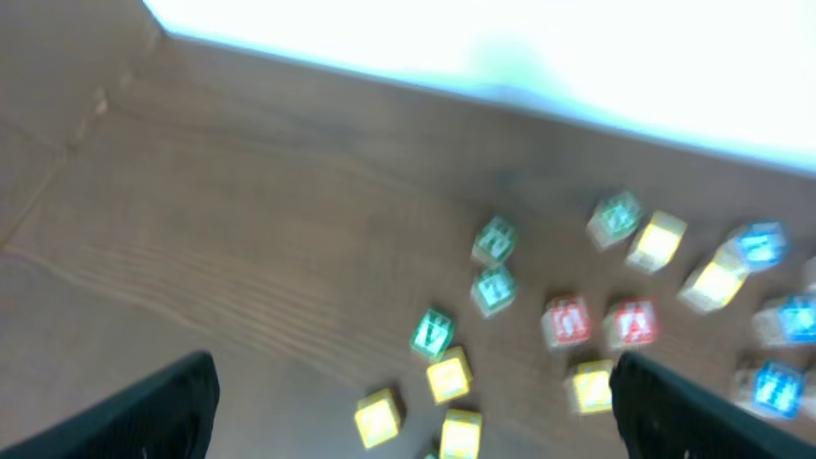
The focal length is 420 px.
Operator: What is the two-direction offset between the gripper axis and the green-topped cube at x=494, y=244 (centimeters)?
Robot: Right by 8.0 cm and down by 11.6 cm.
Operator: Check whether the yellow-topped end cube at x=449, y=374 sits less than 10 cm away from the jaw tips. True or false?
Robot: False.
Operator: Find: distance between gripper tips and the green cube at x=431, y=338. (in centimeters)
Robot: 28.3 cm.
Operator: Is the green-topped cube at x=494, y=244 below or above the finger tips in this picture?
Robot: Above.
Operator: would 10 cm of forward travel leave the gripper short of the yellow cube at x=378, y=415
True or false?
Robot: True.
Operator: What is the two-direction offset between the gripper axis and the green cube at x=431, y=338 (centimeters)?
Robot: Right by 1.9 cm and down by 17.8 cm.
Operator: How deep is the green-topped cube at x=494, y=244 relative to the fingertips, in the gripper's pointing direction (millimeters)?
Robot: 282 mm.
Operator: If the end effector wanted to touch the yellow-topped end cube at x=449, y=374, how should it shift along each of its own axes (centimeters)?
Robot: Right by 3.4 cm, down by 19.8 cm and forward by 19.7 cm.
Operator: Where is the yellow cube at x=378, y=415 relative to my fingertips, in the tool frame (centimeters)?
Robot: Left by 2.7 cm, down by 22.3 cm and forward by 17.5 cm.
